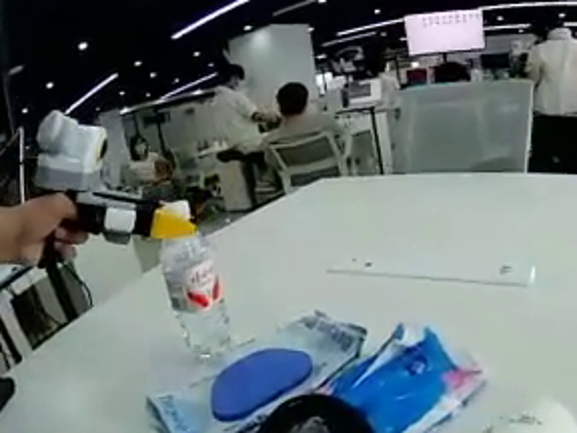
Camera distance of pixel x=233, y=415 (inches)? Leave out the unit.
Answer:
15.1
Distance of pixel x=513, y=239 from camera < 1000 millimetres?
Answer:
yes
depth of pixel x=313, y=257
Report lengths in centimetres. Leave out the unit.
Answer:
79.3
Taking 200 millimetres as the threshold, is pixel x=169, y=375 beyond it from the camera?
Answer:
yes
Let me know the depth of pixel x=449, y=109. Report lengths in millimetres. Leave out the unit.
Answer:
1252
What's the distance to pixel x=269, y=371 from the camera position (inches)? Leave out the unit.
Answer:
17.3
